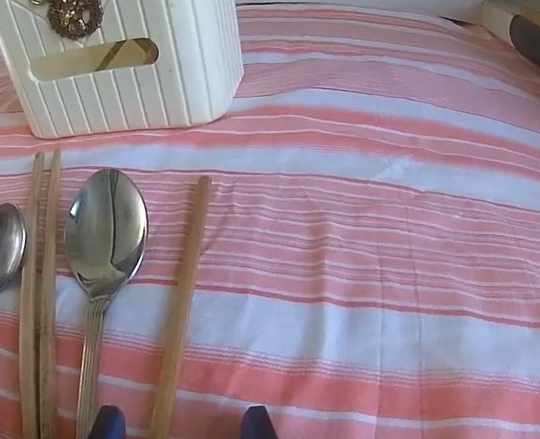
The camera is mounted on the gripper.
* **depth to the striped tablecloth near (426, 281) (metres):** 0.161
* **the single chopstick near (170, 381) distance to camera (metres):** 0.126
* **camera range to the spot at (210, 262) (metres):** 0.170
